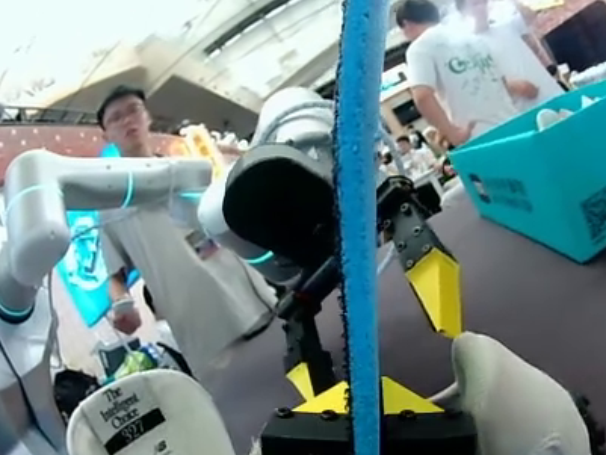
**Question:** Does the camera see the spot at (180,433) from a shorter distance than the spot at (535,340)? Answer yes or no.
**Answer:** Yes.

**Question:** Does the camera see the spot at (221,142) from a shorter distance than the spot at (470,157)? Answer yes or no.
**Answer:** No.

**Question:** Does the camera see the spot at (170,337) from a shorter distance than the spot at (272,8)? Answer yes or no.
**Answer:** Yes.

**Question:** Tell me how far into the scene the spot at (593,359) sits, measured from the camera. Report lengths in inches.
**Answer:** 5.2 inches.

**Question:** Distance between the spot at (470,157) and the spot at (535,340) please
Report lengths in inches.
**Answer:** 12.4 inches.

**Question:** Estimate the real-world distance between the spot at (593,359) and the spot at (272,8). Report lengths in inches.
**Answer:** 263.4 inches.

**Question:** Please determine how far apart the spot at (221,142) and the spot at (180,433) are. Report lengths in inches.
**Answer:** 260.4 inches.

